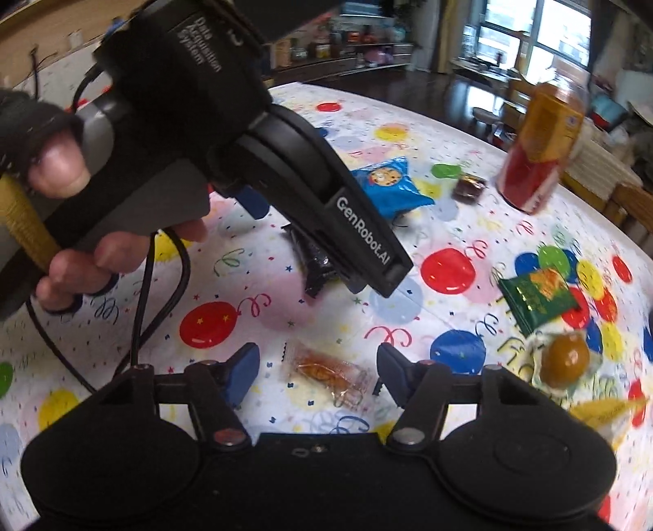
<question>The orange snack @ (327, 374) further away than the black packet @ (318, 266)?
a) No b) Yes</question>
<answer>a</answer>
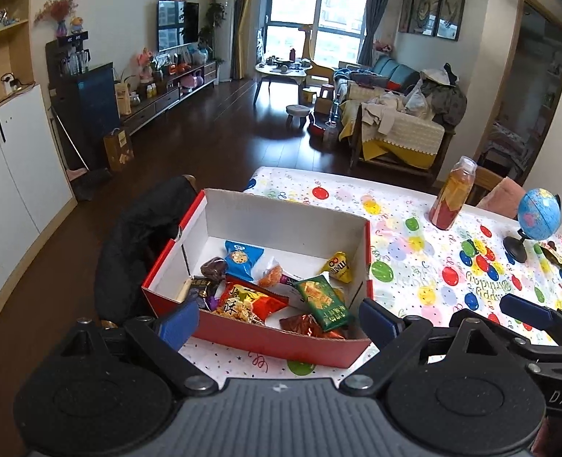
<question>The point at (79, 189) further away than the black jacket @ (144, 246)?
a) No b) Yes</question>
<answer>b</answer>
